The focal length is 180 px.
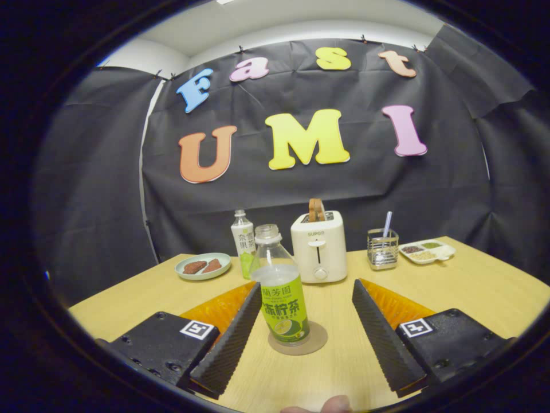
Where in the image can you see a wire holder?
[382, 249]

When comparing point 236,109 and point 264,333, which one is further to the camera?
point 236,109

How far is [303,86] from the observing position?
0.686 m

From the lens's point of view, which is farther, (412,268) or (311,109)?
(311,109)

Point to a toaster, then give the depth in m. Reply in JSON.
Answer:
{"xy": [319, 246], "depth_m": 0.382}

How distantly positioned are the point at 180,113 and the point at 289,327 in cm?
118.4

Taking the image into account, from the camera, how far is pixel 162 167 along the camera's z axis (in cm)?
84.1

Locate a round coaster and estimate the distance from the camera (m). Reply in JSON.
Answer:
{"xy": [317, 343], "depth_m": 0.194}

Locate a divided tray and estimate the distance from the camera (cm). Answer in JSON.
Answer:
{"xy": [427, 251], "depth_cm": 38.0}

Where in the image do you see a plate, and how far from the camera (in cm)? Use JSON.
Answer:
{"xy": [203, 266], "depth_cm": 55.0}

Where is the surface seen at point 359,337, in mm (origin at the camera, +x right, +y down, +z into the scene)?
(112, 225, 182)

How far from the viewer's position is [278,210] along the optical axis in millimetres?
720

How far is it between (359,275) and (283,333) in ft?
0.922

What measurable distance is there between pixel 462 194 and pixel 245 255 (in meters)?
0.914

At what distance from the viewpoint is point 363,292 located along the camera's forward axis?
107 millimetres

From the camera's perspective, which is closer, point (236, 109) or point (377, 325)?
point (377, 325)

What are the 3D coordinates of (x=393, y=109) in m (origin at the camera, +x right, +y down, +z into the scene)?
(0.491, -0.499, 0.571)

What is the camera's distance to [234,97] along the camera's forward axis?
0.766 meters

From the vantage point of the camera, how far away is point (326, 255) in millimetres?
381

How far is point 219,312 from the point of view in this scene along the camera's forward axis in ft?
0.313

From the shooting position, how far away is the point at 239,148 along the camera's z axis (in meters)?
0.758

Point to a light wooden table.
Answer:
(468, 287)

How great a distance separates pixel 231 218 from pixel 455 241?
893 mm
